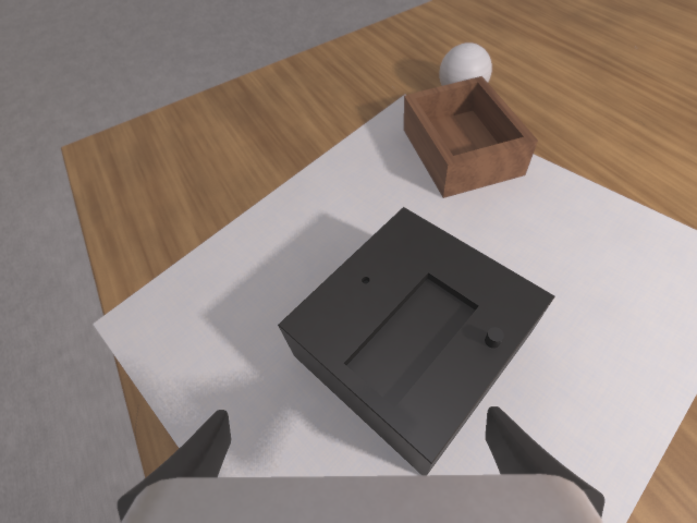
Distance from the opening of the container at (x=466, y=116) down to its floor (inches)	1.0
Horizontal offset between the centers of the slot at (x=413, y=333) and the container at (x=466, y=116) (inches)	7.1
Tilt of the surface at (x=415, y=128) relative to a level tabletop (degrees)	90
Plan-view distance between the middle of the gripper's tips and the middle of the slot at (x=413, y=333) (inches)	2.1
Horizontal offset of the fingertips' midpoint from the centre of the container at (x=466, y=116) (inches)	9.2
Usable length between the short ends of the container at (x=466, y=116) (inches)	2.7
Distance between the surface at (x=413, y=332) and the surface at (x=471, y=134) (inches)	7.6
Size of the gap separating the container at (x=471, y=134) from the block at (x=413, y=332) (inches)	2.1
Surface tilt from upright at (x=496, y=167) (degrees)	0
